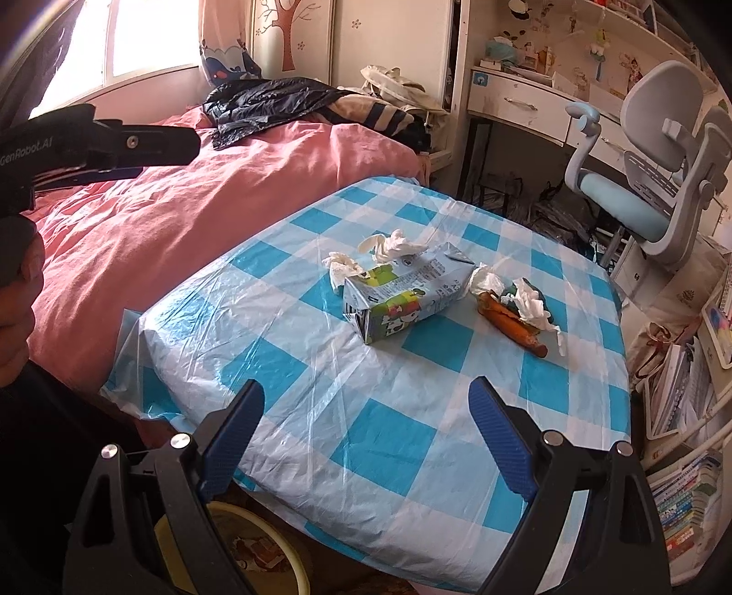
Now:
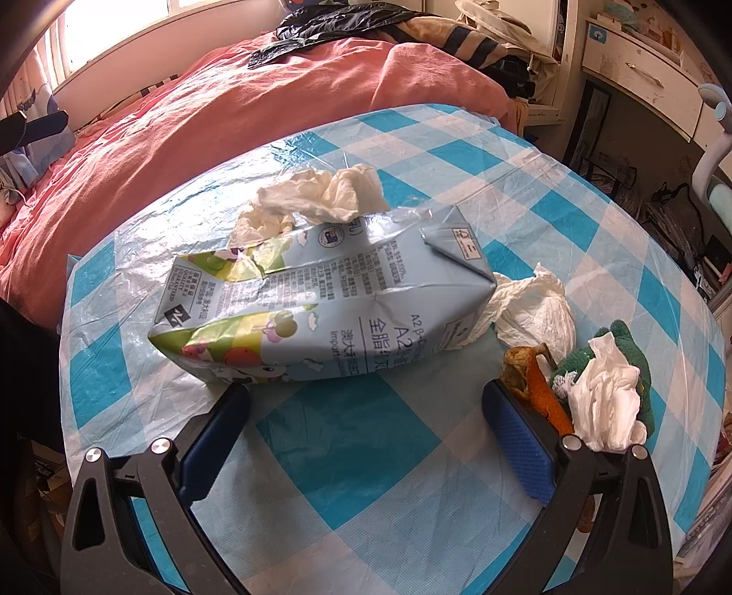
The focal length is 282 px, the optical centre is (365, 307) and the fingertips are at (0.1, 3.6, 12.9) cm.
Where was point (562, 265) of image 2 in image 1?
[486, 260]
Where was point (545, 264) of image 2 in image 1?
[479, 262]
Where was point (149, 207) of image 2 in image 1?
[213, 264]
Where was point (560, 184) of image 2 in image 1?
[472, 218]
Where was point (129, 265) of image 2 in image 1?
[234, 303]
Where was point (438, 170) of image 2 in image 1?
[407, 226]
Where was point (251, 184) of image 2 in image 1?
[302, 245]
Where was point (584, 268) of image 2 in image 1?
[497, 258]
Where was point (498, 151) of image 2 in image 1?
[431, 206]
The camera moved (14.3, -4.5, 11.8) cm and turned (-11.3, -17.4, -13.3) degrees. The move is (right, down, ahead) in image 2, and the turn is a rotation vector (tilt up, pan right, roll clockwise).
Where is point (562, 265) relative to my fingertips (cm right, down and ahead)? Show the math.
Same point in image 1: (486, 260)
Lens distortion: too large to triangulate
Depth ≈ 14.8 cm
Right of the camera ≈ 12.7 cm
Down from the camera ≈ -2.7 cm
From the fingertips = (right, down, depth) - fingertips = (12.7, -2.7, 14.8) - (0.1, 3.6, 12.9) = (12.6, -6.3, 1.9) cm
Between the fingers? no
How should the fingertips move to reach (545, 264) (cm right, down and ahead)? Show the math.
Same point in image 1: (479, 262)
Lens distortion: too large to triangulate
Depth ≈ 14.8 cm
Right of the camera ≈ 11.2 cm
Down from the camera ≈ -2.7 cm
From the fingertips = (right, down, depth) - fingertips = (11.2, -2.7, 14.8) - (0.1, 3.6, 12.9) = (11.1, -6.3, 1.9) cm
Between the fingers? no
